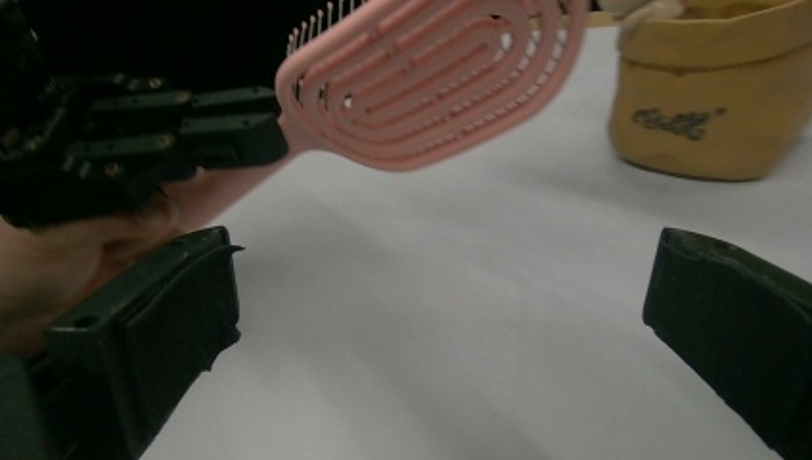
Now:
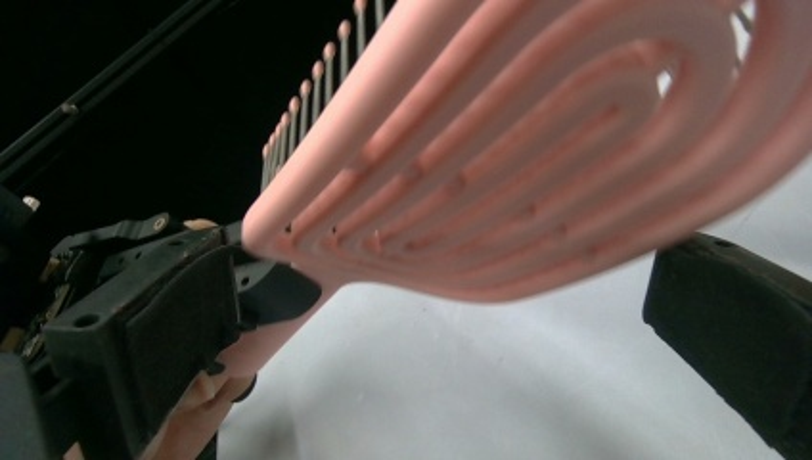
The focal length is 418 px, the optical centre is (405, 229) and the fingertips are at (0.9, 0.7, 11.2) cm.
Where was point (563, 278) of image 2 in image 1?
[446, 152]
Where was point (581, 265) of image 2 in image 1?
[457, 143]
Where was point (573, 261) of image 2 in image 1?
[453, 140]
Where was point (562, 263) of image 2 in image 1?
[447, 140]
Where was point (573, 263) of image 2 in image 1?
[453, 141]
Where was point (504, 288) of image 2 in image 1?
[412, 158]
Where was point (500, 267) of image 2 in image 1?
[412, 141]
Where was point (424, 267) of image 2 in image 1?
[364, 136]
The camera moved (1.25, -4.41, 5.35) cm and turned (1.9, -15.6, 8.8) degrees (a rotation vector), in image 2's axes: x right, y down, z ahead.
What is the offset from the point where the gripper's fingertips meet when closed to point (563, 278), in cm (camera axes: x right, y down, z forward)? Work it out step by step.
Same point in image 1: (446, 152)
Lens distortion: small
Without the rotation = (446, 152) rotated by (-1.9, 15.6, -8.8) degrees = (554, 147)
Shift in y = 147 − 278 = -131 px
Pixels from centre = 147 − 229 = -82 px
Depth = (focal length × move down − pixels from centre × move ahead) ÷ shift = (418 × (-4.41) − (-82) × 5.35) ÷ (-131) = (-1843.38 − (-438.7)) ÷ (-131) = -1404.68 ÷ (-131) = 10.7 cm
Right of the camera = (x − centre x) × depth ÷ focal length = (563 − 405) × 10.7 ÷ 418 = 4.0 cm
Down from the camera = (y − centre y) × depth ÷ focal length = (278 − 229) × 10.7 ÷ 418 = 1.3 cm
Offset = (right, down, depth) − fingertips = (4.0, 1.3, 10.7) − (0.9, 0.7, 11.2) = (3.1, 0.6, -0.5) cm
Would closing now pinch that exact spot? maybe
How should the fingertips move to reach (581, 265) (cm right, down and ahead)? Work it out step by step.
Same point in image 1: (457, 143)
Lens distortion: small
Without the rotation = (457, 143) rotated by (-1.9, 15.6, -8.8) degrees = (564, 135)
Shift in y = 135 − 265 = -130 px
Pixels from centre = 135 − 229 = -94 px
Depth = (focal length × move down − pixels from centre × move ahead) ÷ shift = (418 × (-4.41) − (-94) × 5.35) ÷ (-130) = (-1843.38 − (-502.9)) ÷ (-130) = -1340.48 ÷ (-130) = 10.3 cm
Right of the camera = (x − centre x) × depth ÷ focal length = (581 − 405) × 10.3 ÷ 418 = 4.3 cm
Down from the camera = (y − centre y) × depth ÷ focal length = (265 − 229) × 10.3 ÷ 418 = 0.9 cm
Offset = (right, down, depth) − fingertips = (4.3, 0.9, 10.3) − (0.9, 0.7, 11.2) = (3.4, 0.2, -0.9) cm
Would closing now pinch that exact spot? maybe
